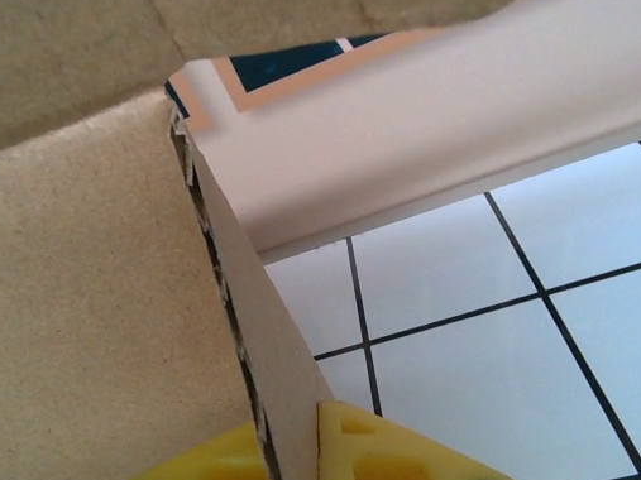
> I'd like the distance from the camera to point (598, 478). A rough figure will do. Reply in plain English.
The distance from the camera to point (598, 478) is 20 centimeters.
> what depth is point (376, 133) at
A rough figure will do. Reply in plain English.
From where the picture was taken, point (376, 133) is about 36 centimeters away.
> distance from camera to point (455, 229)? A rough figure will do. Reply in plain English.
Point (455, 229) lies at roughly 33 centimeters from the camera.
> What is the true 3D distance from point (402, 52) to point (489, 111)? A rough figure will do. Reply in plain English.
From point (402, 52) to point (489, 111) it is 8 centimeters.
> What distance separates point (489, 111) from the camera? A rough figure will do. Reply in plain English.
The range from the camera to point (489, 111) is 35 centimeters.
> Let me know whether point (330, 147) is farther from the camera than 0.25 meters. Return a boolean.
True
